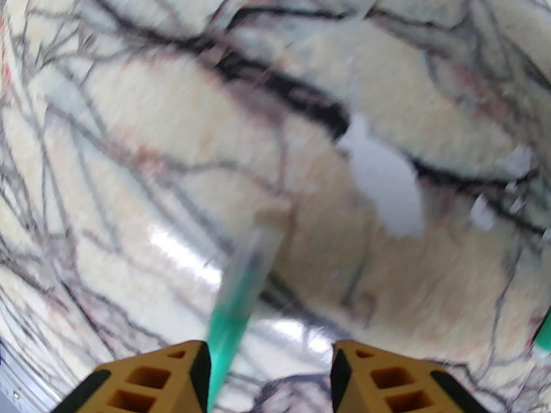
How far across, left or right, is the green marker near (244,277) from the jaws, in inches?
Left: 0.5 in.
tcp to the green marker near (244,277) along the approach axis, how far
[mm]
25 mm.
